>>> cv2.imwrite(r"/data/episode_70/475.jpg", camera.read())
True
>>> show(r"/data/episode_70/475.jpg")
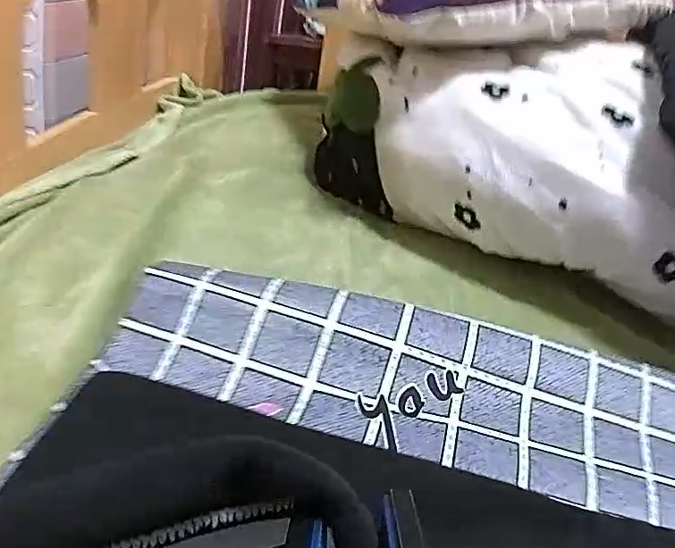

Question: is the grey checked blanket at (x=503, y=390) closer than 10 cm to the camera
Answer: nope

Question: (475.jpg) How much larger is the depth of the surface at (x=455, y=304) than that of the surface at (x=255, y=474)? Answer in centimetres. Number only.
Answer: 31.0

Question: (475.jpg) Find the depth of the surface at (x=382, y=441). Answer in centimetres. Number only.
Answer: 27.8

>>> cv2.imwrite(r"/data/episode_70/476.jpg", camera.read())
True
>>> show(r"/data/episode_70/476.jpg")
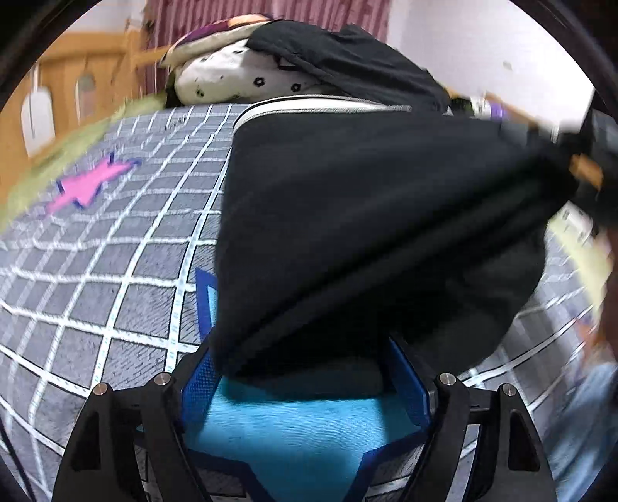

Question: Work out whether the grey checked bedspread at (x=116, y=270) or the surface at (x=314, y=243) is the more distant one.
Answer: grey checked bedspread at (x=116, y=270)

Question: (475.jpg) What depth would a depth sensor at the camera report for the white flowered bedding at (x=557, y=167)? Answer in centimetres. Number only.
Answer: 37.7

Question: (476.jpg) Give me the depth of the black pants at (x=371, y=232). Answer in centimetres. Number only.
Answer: 6.9

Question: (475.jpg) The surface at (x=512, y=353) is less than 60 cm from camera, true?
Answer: yep

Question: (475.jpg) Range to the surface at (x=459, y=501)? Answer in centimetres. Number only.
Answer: 23.9

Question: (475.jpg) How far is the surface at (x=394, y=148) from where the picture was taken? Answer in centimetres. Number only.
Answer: 45.6

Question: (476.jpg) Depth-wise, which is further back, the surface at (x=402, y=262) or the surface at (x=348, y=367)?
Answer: surface at (x=348, y=367)

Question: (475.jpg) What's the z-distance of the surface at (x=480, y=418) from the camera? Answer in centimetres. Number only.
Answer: 29.8

